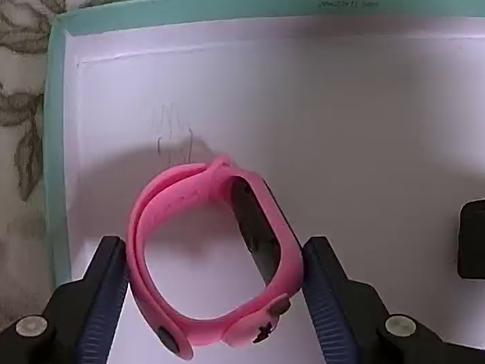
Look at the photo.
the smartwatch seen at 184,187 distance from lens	13 centimeters
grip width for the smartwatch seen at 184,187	5 centimeters
